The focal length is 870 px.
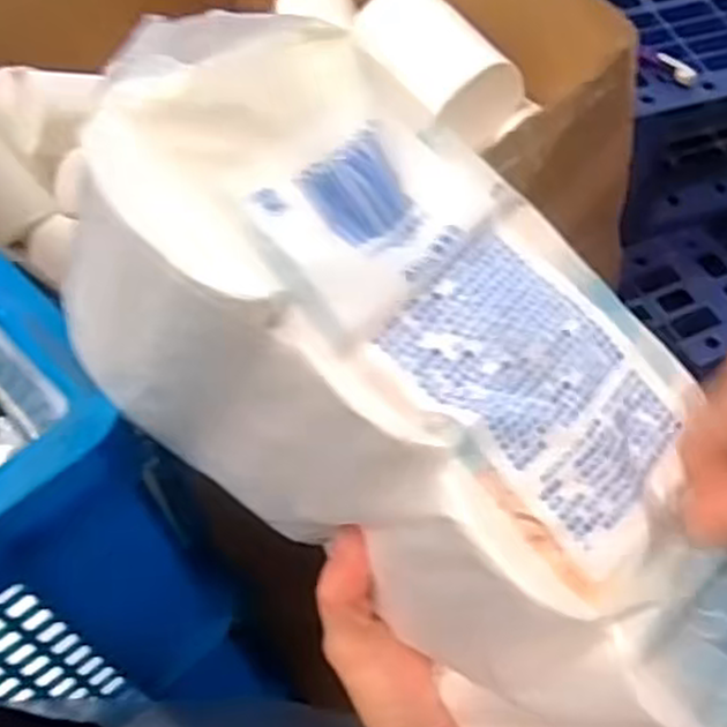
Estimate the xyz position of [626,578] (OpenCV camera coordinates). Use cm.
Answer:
(7.3, 6.0, 23.2)

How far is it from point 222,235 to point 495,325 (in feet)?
0.26

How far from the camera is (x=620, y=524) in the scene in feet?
0.78

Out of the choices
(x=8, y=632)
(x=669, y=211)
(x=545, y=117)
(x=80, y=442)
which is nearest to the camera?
(x=80, y=442)

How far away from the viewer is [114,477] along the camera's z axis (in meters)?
0.36

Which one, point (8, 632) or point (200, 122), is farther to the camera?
point (8, 632)

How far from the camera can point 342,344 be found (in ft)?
0.76

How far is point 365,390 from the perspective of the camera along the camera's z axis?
0.23 meters

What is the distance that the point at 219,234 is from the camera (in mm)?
228

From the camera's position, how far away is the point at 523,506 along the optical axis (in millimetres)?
231

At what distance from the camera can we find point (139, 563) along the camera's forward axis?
0.42 m

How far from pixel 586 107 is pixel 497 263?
0.24m

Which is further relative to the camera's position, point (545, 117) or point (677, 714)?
point (545, 117)

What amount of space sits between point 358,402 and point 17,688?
0.871 feet

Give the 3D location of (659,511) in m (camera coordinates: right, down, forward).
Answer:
(0.089, 0.045, 0.249)

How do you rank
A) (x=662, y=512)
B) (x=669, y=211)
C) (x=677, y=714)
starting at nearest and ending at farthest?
(x=677, y=714) < (x=662, y=512) < (x=669, y=211)

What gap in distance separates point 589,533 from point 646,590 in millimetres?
22

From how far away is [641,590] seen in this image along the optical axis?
0.752 feet

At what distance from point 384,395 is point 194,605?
0.26 metres

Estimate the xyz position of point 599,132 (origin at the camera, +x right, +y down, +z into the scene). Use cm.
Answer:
(13.7, -13.1, 49.3)

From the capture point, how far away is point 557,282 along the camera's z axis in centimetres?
26.3

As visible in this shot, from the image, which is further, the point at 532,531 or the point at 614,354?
the point at 614,354

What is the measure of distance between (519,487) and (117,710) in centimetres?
29.9
